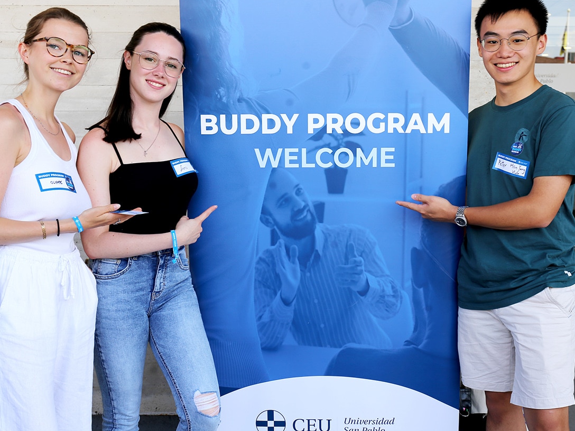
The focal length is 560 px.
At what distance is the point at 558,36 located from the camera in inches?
190

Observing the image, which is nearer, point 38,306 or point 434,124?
point 38,306

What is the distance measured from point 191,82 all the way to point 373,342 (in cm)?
110

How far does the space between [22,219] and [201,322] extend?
0.62m

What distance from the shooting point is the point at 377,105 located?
1.88 m

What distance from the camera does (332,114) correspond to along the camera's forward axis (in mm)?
1892

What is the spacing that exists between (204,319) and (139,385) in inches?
13.0

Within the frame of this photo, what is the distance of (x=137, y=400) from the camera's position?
175 cm

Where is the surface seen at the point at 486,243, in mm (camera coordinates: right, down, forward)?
(654, 91, 1833)

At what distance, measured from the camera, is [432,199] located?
6.05 ft

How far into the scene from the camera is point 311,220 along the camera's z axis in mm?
1934

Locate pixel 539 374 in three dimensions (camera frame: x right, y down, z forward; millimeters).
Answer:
(794, 501, 1750)

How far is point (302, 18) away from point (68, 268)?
107 centimetres

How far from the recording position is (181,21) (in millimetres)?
1875

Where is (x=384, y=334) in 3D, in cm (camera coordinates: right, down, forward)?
(34, 41, 196)

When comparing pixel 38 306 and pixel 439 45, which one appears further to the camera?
pixel 439 45

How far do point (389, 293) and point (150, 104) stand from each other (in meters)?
1.02

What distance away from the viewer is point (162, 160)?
1789mm

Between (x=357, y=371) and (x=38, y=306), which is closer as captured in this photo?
(x=38, y=306)

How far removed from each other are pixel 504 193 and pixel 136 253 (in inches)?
46.0

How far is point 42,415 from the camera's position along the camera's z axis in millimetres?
1570
